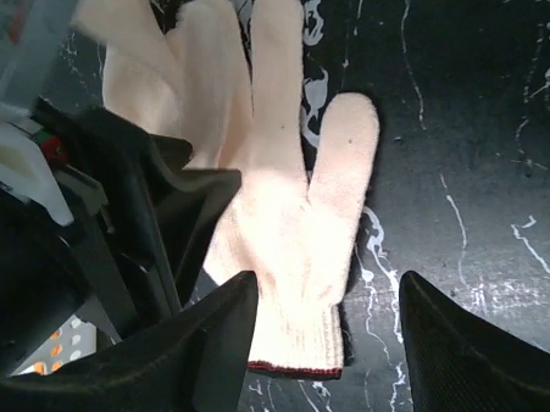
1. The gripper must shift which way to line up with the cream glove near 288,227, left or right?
left
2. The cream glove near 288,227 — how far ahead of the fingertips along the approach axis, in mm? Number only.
84
